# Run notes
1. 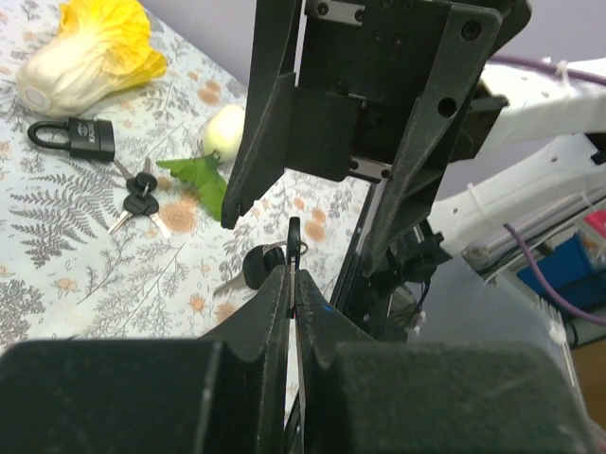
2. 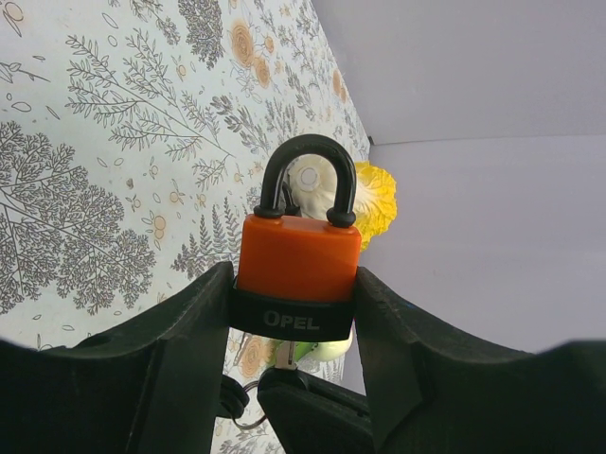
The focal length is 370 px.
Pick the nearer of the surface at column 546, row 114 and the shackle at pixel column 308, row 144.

The shackle at pixel column 308, row 144, I think.

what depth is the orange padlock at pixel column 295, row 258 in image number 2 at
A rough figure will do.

Looks like 12 centimeters.

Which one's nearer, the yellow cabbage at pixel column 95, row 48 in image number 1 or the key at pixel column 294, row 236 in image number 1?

Pretty sure it's the key.

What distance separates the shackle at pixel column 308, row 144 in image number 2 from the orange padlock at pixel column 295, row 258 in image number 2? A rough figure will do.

Roughly 4 centimeters.

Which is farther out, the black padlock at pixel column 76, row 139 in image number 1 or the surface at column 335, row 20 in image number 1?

It would be the black padlock at pixel column 76, row 139 in image number 1.

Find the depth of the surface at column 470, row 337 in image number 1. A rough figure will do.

It's roughly 67 centimeters from the lens.

